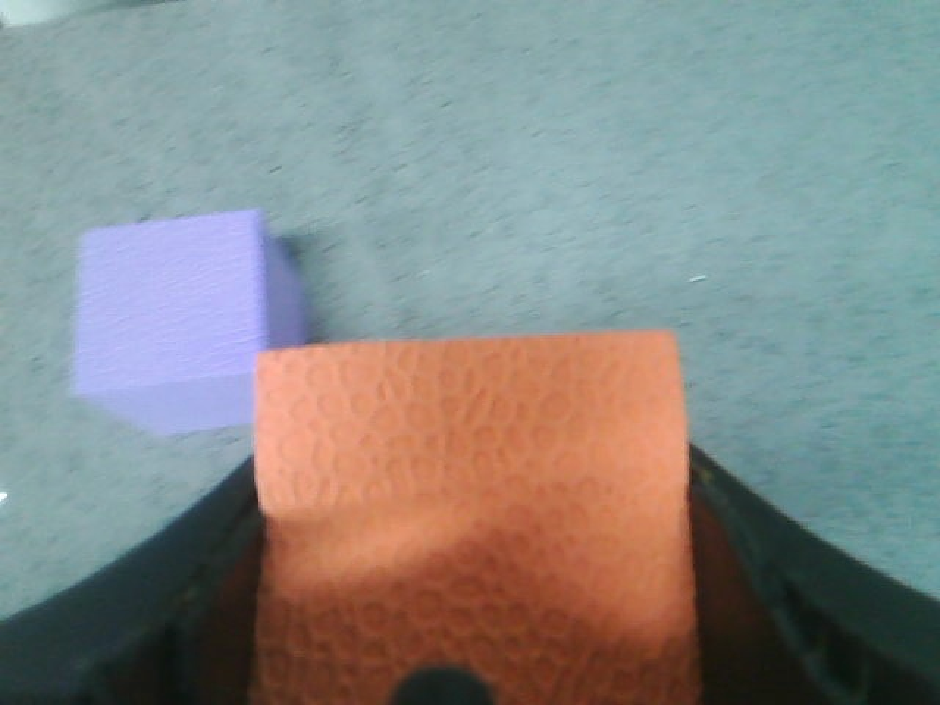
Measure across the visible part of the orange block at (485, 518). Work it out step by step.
Physical size ≈ 5.5 cm
Edge pixels: (266, 518), (688, 518)
Size in the image = 688 − 266 = 422 px
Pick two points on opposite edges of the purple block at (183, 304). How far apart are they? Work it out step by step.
Physical size ≈ 7.6 cm
Edge pixels: (173, 220), (199, 429)
Size in the image = √((199 − 173)² + (429 − 220)²) = 211 px
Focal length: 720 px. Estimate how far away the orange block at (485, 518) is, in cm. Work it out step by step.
Depth = focal length × physical size ÷ size in the image = 720 × 5.5 ÷ 422 = 9.4 cm
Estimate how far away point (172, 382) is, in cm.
22.5
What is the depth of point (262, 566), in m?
0.091
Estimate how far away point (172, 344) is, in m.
0.229
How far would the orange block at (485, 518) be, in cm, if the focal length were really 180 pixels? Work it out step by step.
Depth = focal length × physical size ÷ size in the image = 180 × 5.5 ÷ 422 = 2.3 cm
